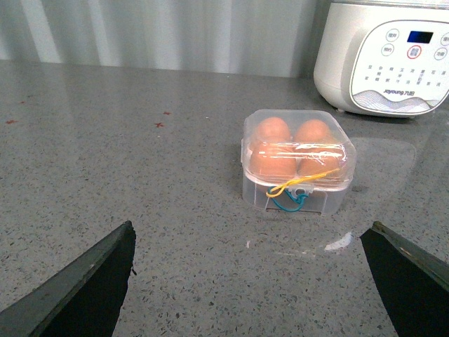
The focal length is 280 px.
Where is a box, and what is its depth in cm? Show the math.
Location: (298, 154)
Endpoints: (241, 156), (354, 165)
Apparent size = √((354 - 241)² + (165 - 156)²) = 113 px
Real size ≈ 9.6 cm
Distance from the camera = focal length × real size / apparent size = 280 × 9.6 / 113 = 23.8 cm
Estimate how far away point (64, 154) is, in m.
0.33
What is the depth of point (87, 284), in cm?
7.0
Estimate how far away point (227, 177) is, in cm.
29.8
